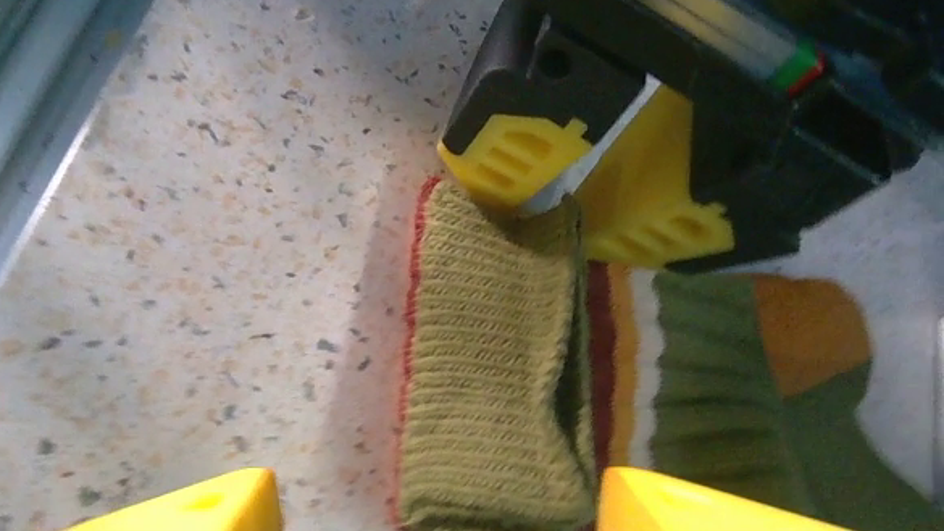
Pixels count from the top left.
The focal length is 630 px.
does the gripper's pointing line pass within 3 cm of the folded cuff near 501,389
Yes.
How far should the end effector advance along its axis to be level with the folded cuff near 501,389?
Around 4.4 cm.
